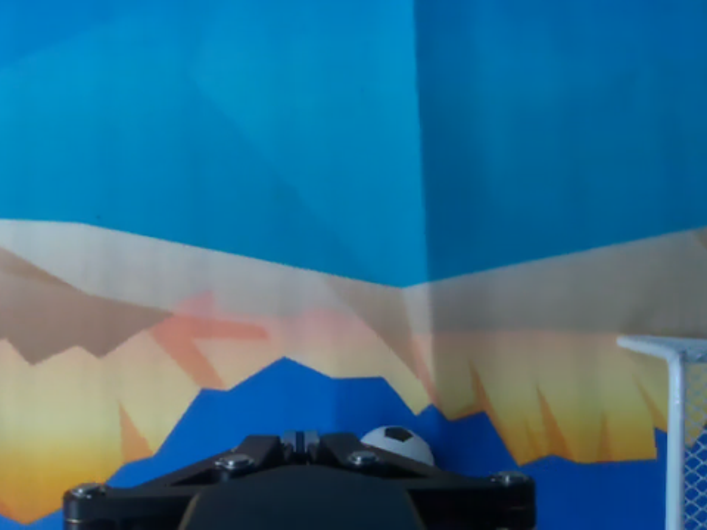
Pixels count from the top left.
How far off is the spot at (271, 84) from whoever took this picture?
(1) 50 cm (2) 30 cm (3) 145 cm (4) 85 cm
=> 2
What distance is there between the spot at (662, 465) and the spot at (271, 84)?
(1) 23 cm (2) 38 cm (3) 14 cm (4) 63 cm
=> 1
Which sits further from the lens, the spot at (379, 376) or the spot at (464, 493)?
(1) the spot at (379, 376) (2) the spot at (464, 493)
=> 1
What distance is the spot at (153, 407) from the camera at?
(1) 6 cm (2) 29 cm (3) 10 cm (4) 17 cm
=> 2
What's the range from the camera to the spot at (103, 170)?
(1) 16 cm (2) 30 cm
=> 2
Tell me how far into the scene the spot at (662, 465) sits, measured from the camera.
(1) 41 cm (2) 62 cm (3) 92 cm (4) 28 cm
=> 4
